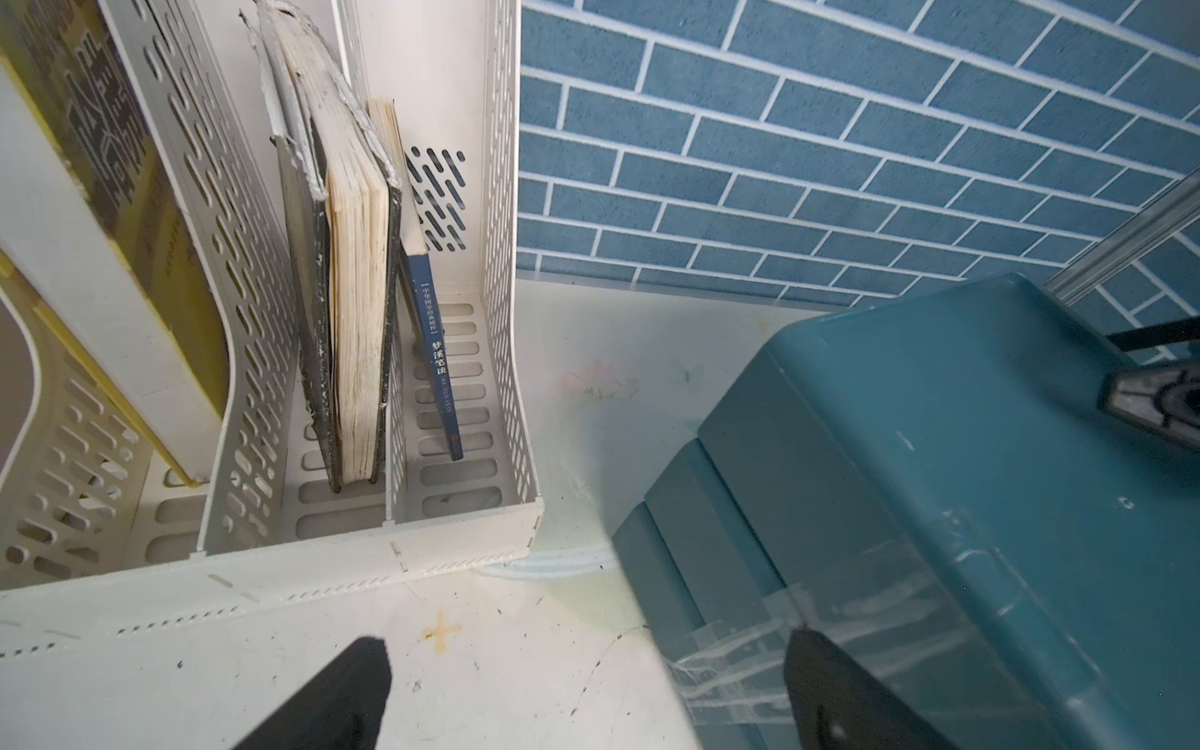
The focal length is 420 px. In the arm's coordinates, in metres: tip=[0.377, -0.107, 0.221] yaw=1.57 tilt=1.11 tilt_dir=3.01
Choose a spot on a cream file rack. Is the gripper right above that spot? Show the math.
Cream file rack: pixel (507, 324)
Where the gripper would land: (506, 689)
Offset right in the image ≈ -0.029 m
Offset up in the image ≈ 0.200 m
Image right, in the arm's axes = (cos(yaw), sin(yaw)) = (cos(1.57), sin(1.57)) = (0.001, 1.000)
Image up, in the arm's axes = (-sin(yaw), cos(yaw)) = (-1.000, 0.001)
Move = offset right × image right + offset up × image up = -0.029 × (0.001, 1.000) + 0.200 × (-1.000, 0.001) = (-0.200, -0.029) m
New position = tip + move = (0.377, -0.107) + (-0.200, -0.029) = (0.177, -0.136) m
Length of the move = √((-0.200)² + (-0.029)²) = 0.202 m
Lined up (within 0.02 m)? 0.202 ≥ 0.02, so no
